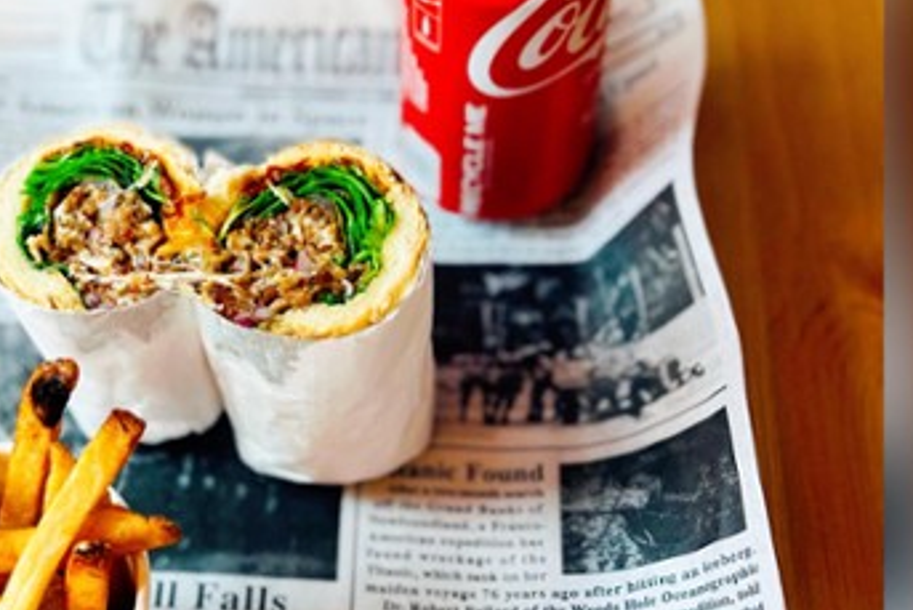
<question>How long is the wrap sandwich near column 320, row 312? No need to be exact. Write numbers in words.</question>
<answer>nine centimetres</answer>
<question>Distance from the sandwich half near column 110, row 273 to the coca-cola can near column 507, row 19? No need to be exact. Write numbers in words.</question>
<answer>fourteen centimetres</answer>
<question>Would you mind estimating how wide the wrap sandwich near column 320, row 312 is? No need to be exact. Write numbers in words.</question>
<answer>six centimetres</answer>
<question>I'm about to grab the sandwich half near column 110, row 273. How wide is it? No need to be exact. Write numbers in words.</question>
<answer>six centimetres</answer>
